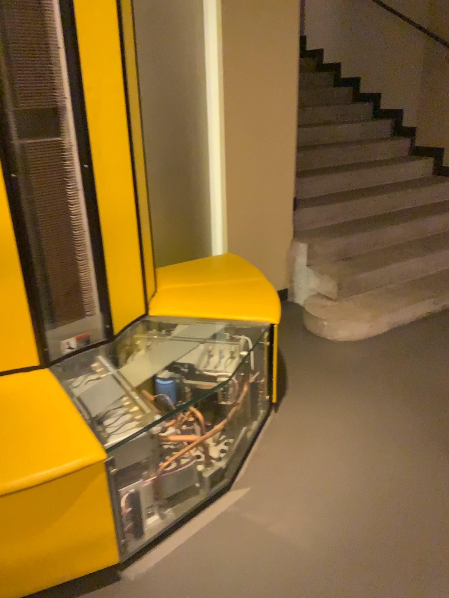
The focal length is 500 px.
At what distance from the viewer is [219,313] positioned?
2.24 meters

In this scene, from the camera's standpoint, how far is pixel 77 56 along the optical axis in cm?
164

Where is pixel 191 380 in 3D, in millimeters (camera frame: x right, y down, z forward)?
(-121, 337, 1905)

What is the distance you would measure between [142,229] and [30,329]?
2.04 feet

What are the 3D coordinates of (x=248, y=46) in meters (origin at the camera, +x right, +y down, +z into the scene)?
(0.14, -1.41, 2.87)

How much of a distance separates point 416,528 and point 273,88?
246 centimetres

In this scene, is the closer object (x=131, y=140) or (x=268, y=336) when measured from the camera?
(x=131, y=140)

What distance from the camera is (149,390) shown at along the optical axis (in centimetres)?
181

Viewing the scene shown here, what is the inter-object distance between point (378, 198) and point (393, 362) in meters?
1.82

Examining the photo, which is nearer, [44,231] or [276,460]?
[44,231]

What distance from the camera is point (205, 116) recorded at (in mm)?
2986

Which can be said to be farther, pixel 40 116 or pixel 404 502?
pixel 404 502

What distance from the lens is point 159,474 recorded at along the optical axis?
5.56 ft

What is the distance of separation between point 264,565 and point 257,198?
2.20 m

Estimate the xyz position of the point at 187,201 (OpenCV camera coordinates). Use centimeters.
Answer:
(-23, -57, 313)

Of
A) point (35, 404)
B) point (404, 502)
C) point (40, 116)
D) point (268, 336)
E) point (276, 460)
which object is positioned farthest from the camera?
point (268, 336)

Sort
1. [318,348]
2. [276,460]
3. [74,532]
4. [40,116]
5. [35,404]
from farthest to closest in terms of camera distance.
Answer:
[318,348]
[276,460]
[40,116]
[35,404]
[74,532]

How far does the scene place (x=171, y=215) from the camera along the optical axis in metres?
3.08

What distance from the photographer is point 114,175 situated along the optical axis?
1.94 metres

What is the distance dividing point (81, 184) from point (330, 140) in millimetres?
3531

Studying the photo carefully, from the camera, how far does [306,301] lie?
3.19 m

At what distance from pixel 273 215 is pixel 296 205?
0.56m

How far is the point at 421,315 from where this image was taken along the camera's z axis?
3205 mm
